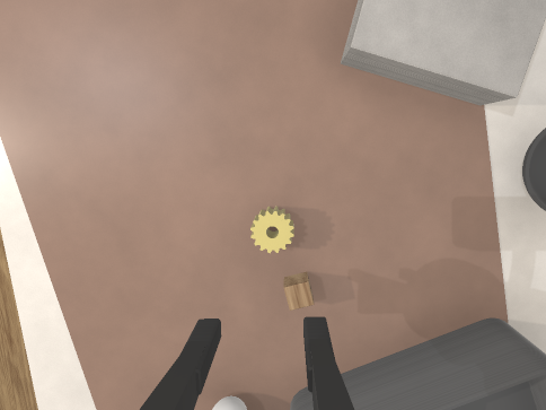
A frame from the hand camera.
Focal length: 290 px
Input: Estimate the camera's range to the block at pixel (298, 290).
[A] 5.8 cm
[B] 22.6 cm
[C] 11.4 cm
Output: [B]
Input: What's the distance to the gear at pixel (271, 236) from the camera position?
[A] 14.5 cm
[B] 34.6 cm
[C] 22.4 cm
Output: [C]
Input: camera distance: the box at pixel (452, 7) less than the spot at pixel (310, 299)?
[A] Yes
[B] No
Output: [A]
Input: Estimate depth: the spot at pixel (338, 184).
[A] 5.6 cm
[B] 11.3 cm
[C] 22.8 cm
Output: [C]
